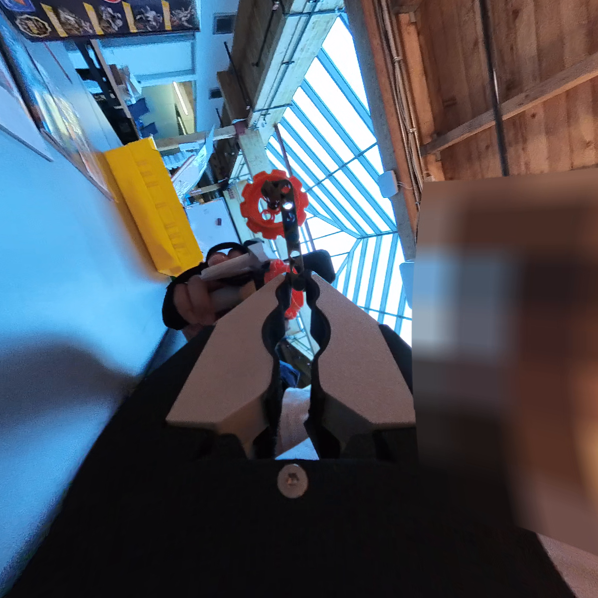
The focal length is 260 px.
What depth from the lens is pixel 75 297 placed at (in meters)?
0.191

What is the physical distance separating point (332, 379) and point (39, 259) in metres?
0.200

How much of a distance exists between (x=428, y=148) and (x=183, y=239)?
9.267 ft

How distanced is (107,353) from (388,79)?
3247mm

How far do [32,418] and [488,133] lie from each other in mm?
3208

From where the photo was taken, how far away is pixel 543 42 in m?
1.814

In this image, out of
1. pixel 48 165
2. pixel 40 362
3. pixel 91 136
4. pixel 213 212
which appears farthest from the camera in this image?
pixel 213 212

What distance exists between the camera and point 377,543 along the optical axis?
43 millimetres

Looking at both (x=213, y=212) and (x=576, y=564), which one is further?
(x=213, y=212)

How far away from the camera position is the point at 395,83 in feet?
8.024

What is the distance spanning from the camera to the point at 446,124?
2585 millimetres

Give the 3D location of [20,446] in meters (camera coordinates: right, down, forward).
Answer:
(-0.107, 0.057, 0.102)

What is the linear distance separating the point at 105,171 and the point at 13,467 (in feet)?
1.816

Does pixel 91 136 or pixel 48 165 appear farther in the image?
pixel 91 136

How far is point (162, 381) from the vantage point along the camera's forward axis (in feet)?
0.247

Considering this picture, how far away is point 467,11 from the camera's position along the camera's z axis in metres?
2.114

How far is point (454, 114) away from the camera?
2.490 meters

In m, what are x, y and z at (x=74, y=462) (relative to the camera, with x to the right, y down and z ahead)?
(-0.106, 0.077, 0.125)

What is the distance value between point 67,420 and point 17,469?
0.121 feet

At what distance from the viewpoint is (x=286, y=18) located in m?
3.588

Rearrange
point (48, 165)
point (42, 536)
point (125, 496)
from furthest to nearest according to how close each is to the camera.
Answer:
point (48, 165), point (42, 536), point (125, 496)

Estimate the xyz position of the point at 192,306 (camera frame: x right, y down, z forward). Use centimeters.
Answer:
(-9.7, 0.7, 24.1)

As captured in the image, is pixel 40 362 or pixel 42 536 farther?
pixel 40 362
